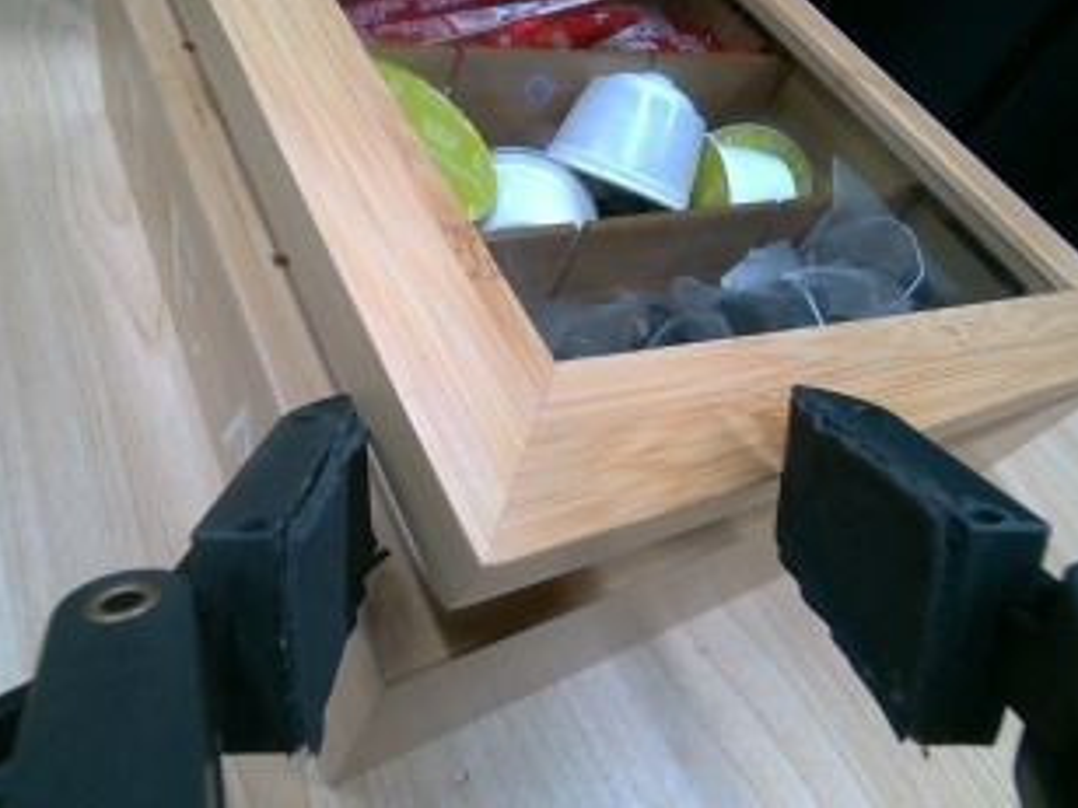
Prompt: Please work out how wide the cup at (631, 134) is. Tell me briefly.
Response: 39 mm, roughly.

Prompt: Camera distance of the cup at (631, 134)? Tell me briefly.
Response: Close to 214 mm.

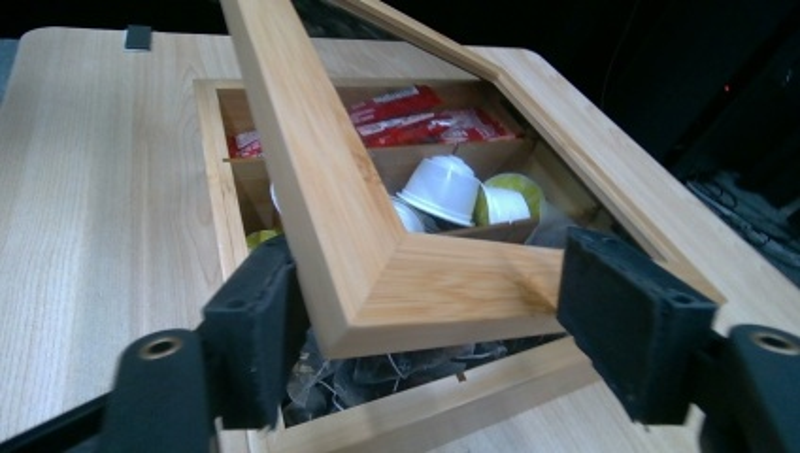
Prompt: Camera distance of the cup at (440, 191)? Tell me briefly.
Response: Close to 238 mm.

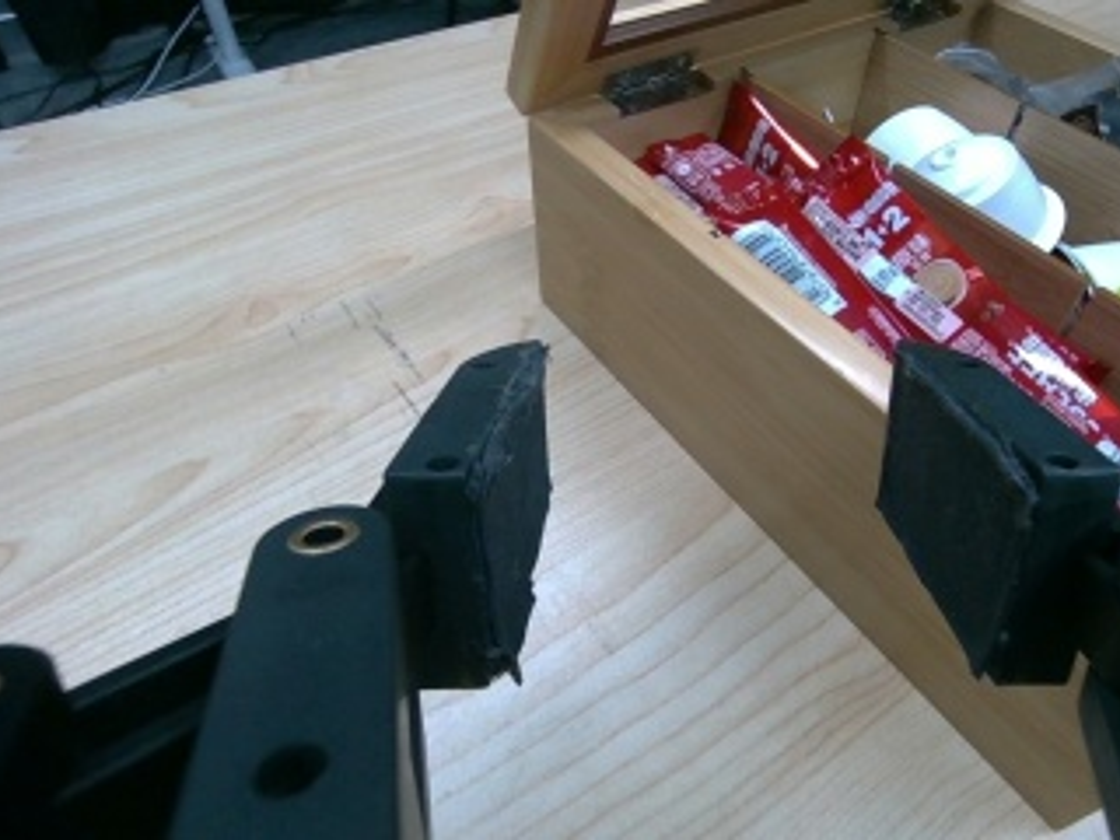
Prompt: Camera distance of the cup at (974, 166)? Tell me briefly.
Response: Close to 226 mm.

